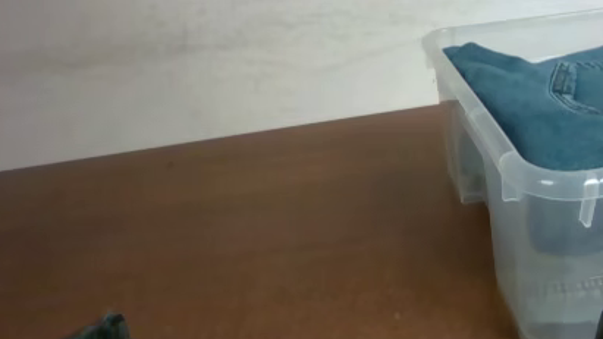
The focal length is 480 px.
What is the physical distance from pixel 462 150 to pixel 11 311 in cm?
39.1

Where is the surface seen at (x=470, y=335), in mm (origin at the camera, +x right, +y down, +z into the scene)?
(108, 106, 293)

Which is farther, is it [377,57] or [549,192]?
[377,57]

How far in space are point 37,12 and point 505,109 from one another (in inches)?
20.95

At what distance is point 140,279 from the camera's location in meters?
0.416

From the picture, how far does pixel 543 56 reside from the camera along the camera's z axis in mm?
409

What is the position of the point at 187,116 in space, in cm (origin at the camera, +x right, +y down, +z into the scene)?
(-14.3, -6.8, 63.6)

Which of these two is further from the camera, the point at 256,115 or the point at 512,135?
the point at 256,115

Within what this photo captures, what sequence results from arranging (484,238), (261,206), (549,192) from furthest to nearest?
(261,206) > (484,238) > (549,192)

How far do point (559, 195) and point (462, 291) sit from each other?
0.497 ft

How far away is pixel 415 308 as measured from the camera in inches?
12.70

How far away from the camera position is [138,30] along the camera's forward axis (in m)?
0.587

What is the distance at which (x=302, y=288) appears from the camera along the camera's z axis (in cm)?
36.5

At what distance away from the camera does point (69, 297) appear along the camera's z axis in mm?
414

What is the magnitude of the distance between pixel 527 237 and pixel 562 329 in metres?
0.070

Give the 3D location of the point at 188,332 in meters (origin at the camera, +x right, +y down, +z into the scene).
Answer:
(-0.078, 0.115, 0.351)

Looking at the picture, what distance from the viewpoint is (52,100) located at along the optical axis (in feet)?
2.073

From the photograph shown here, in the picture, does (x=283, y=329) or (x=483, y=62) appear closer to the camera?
(x=283, y=329)

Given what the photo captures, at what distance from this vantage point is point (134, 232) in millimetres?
483

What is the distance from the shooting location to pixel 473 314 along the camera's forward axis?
30.6 centimetres

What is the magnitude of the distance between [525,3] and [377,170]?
0.939 feet

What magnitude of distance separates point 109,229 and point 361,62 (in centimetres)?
34.0

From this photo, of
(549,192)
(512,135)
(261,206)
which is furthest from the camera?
(261,206)
